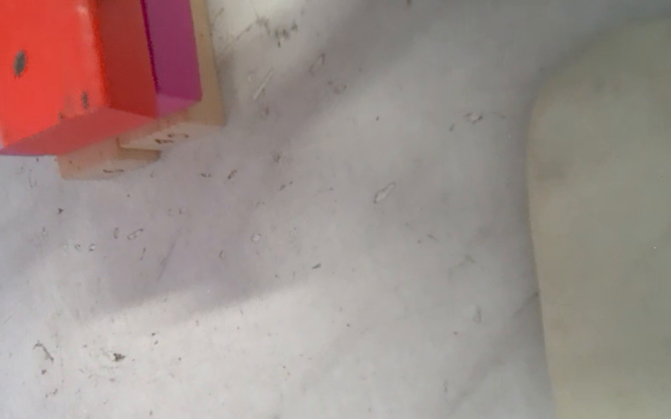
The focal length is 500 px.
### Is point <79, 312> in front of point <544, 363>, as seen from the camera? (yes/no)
No

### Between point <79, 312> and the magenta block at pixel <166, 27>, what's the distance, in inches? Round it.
4 in

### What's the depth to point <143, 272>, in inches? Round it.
6 in

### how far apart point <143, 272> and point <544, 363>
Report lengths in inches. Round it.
4 in

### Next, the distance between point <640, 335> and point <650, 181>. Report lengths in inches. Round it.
1 in

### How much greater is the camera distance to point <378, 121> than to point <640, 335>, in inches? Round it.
1 in

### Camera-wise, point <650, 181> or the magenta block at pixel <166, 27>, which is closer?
Point <650, 181>

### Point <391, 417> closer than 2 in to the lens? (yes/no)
No

